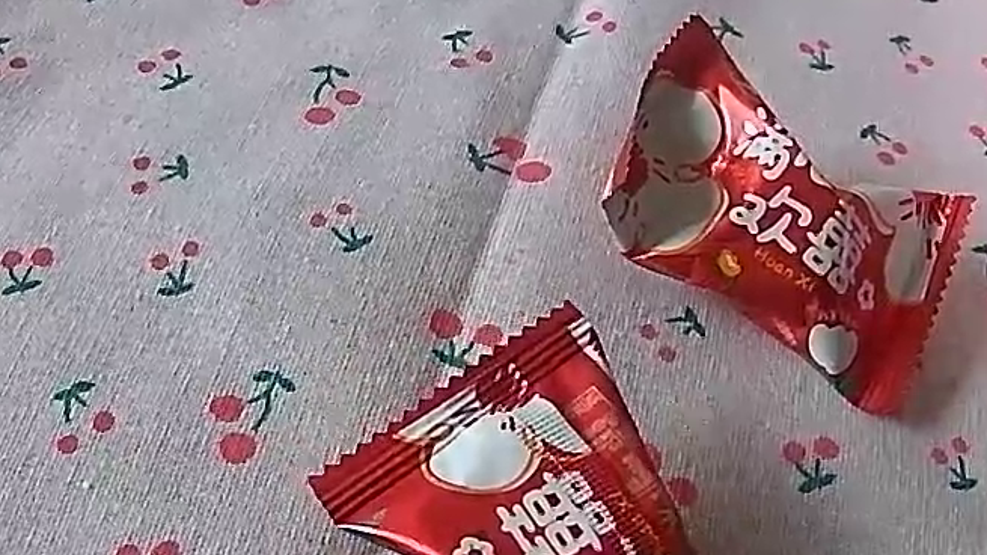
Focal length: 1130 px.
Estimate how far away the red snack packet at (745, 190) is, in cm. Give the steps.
True size ≈ 7.0 cm
Edge pixels: (635, 118), (935, 314)
Size in the image = √((935 − 635)² + (314 − 118)²) = 358 px
Distance from the camera = focal length × true size / size in the image = 1130 × 7.0 / 358 = 22.1 cm
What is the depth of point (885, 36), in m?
0.273
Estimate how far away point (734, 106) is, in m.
0.206
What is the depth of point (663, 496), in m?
0.160
